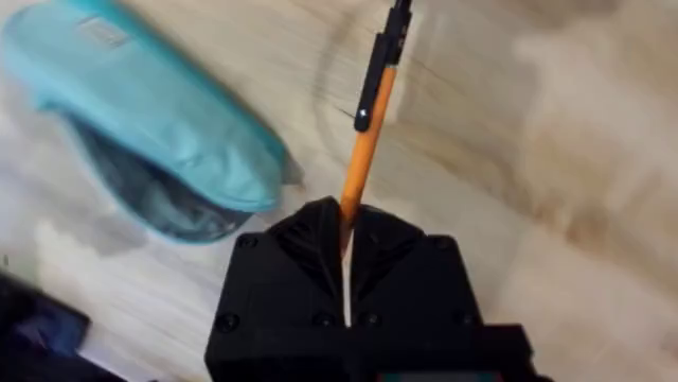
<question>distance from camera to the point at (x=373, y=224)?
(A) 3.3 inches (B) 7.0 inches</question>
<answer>B</answer>
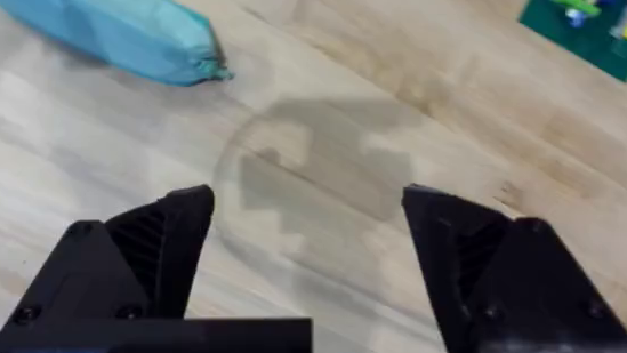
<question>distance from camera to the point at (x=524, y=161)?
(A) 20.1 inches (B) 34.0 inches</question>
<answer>A</answer>
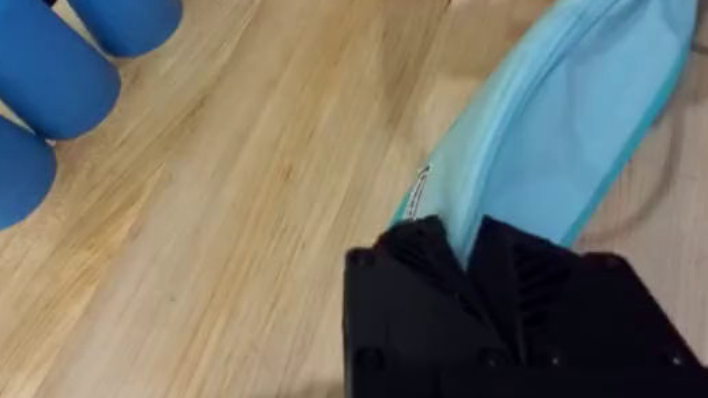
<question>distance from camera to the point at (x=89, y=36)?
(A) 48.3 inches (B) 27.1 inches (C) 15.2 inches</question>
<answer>C</answer>
